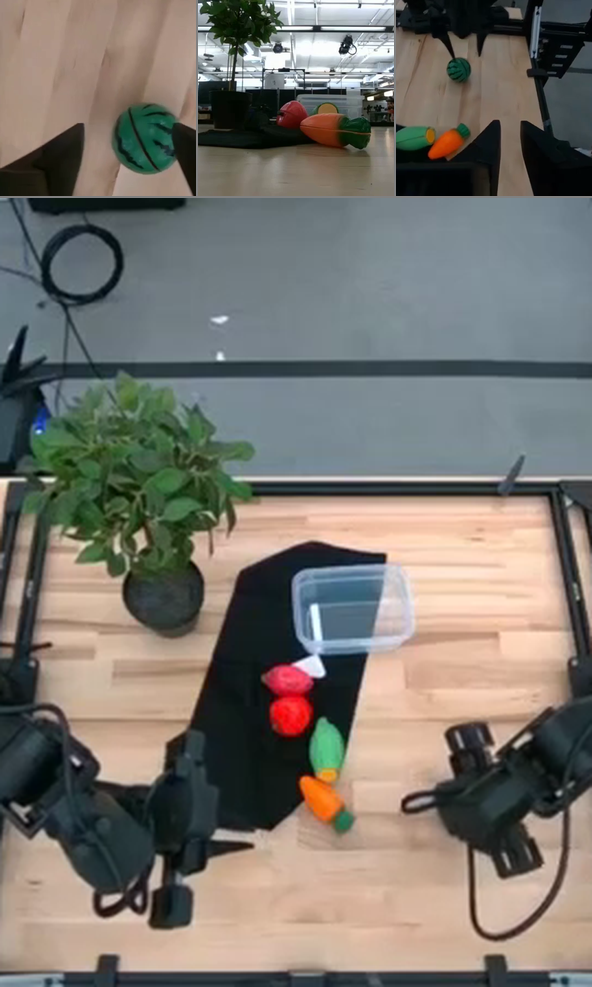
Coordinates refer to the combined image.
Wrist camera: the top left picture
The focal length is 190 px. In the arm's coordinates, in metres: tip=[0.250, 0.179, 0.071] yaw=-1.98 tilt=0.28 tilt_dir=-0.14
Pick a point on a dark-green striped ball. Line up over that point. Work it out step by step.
Dark-green striped ball: pixel (145, 137)
Spot straight below the gripper: (130, 117)
Error right in the image ≈ 0.012 m
Error up in the image ≈ -0.013 m
Image right, in the arm's axes = (cos(yaw), sin(yaw)) = (cos(-1.98), sin(-1.98)) = (-0.398, -0.917)
Image up, in the arm's axes = (-sin(yaw), cos(yaw)) = (0.917, -0.398)
Move = error right × image right + error up × image up = 0.012 × (-0.398, -0.917) + (-0.013) × (0.917, -0.398) = (-0.017, -0.006) m
New position = tip + move = (0.250, 0.179) + (-0.017, -0.006) = (0.233, 0.173) m
Distance to move = √((-0.017)² + (-0.006)²) = 0.018 m
Already lined up (within 0.02 m)? 0.018 < 0.02, so yes
